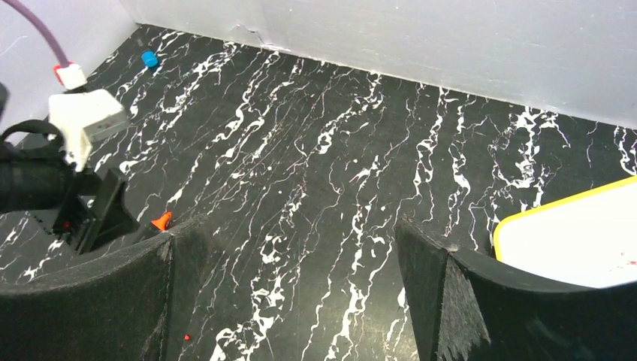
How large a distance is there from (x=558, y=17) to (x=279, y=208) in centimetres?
44.6

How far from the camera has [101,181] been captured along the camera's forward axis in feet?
1.12

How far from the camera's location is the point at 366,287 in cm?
41.1

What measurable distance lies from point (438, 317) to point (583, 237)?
0.32 meters

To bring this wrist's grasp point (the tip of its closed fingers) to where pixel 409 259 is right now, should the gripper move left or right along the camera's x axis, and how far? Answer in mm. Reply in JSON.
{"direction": "right", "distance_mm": 43}

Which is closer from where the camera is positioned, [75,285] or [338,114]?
[75,285]

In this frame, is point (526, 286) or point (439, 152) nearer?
point (526, 286)

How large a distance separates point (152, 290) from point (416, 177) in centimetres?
43.4

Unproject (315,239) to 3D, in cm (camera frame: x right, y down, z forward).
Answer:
(-0.5, 7.7, 45.1)

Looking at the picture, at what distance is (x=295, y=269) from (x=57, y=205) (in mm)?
270

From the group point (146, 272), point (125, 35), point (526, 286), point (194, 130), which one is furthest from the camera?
point (125, 35)

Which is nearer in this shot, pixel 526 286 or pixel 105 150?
pixel 526 286

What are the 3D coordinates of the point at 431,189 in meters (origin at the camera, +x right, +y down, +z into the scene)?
(0.162, 0.008, 0.468)

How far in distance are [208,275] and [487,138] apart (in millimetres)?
458

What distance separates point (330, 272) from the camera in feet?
1.40

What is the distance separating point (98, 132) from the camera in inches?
12.34

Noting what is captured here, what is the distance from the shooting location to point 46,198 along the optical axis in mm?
303

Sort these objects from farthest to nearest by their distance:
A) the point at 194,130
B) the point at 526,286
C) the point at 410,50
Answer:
the point at 194,130 > the point at 410,50 > the point at 526,286

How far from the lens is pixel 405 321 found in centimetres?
38.5

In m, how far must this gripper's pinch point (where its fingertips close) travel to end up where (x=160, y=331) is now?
0.07

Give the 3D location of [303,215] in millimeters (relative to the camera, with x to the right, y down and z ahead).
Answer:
(-22, 46, 472)

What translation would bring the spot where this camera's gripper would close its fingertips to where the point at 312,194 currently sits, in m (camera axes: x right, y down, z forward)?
(-0.001, -0.002, 0.338)

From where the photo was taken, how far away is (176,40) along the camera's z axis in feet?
2.38

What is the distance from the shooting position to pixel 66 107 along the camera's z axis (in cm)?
30.0

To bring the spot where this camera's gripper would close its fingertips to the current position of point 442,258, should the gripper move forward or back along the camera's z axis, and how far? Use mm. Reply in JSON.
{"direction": "back", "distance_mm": 55}

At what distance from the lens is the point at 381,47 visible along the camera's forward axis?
1.827ft

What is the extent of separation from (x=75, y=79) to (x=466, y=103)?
1.749 ft
